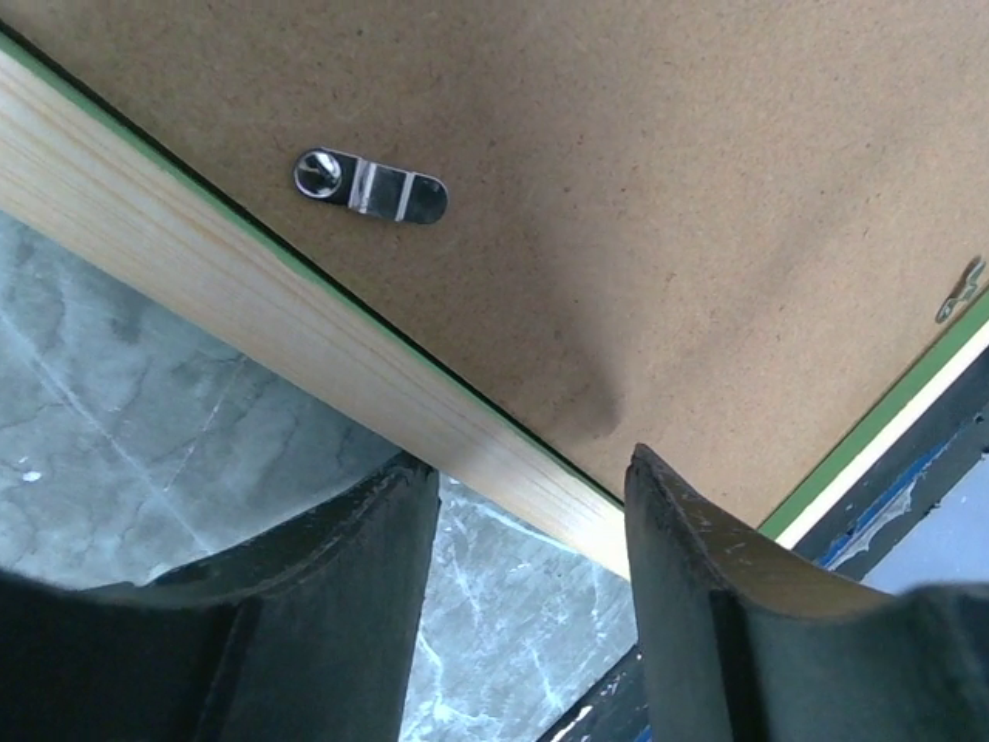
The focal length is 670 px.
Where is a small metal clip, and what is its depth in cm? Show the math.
Position in the image: (384, 192)
Endpoints: (294, 167), (445, 208)
Span in pixels = √((445 - 294)² + (208 - 167)²) = 156 px
Physical span ≈ 2.5 cm
Distance from the camera = focal length × physical span / span in pixels = 670 × 2.5 / 156 = 10.7 cm
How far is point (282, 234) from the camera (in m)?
0.104
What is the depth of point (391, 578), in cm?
10.6
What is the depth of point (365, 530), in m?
0.093
